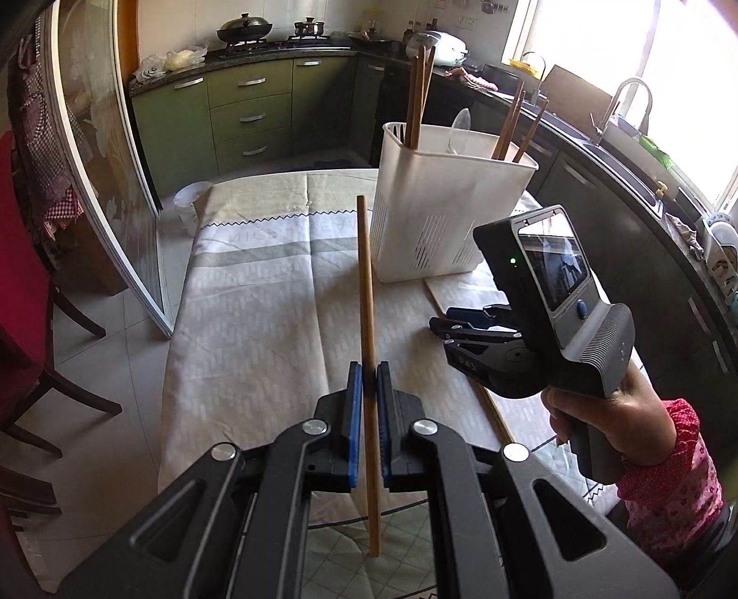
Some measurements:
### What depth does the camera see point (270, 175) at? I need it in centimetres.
41.2 cm

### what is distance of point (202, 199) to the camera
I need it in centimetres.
41.2 cm

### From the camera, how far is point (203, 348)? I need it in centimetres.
23.9 cm

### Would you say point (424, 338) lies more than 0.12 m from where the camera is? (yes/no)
Yes

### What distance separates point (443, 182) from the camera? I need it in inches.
8.2 in

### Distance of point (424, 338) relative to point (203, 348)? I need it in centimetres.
21.2 cm

